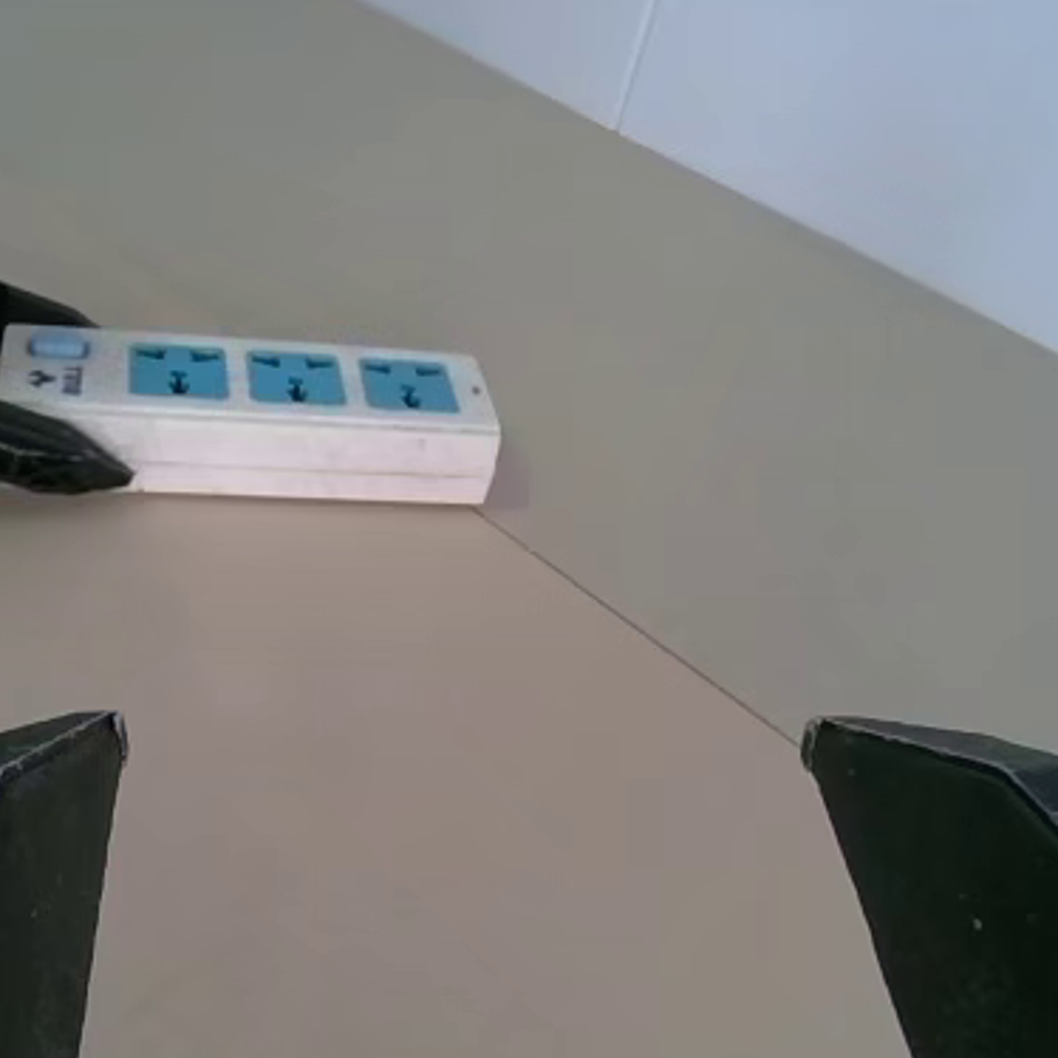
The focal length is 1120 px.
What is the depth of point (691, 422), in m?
0.476
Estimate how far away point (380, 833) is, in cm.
29.7
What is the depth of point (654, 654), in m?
0.370
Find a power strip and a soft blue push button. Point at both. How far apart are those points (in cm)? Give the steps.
Power strip: pixel (207, 414), depth ≈ 37.1 cm
Soft blue push button: pixel (49, 343), depth ≈ 38.3 cm
Offset across the image ≈ 6.2 cm
Depth offset = 38.3 - 37.1 = 1.2 cm
Total distance = √(offset across the image² + depth offset²) = √(6.2² + 1.2²) = 6.3 cm
